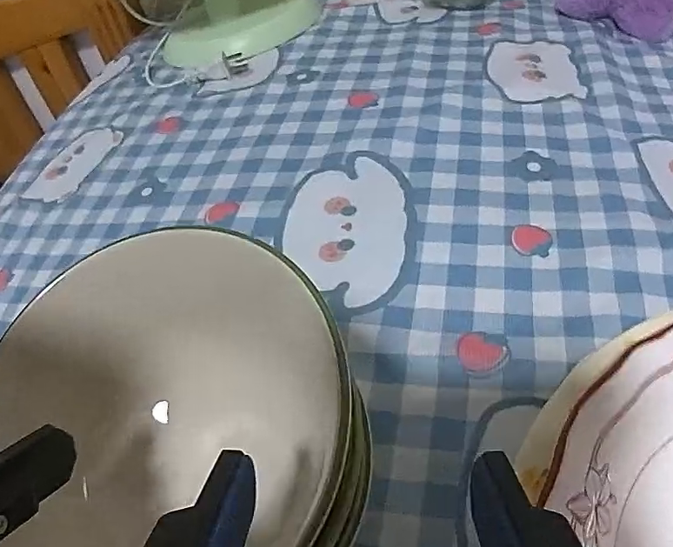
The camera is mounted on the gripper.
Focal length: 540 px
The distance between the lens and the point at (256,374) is 159 millimeters.
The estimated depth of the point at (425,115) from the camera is 359 millimeters.
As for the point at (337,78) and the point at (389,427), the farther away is the point at (337,78).
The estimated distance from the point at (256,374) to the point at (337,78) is 321 millimeters.
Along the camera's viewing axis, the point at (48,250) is 350 millimeters out.
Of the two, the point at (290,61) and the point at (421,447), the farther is the point at (290,61).
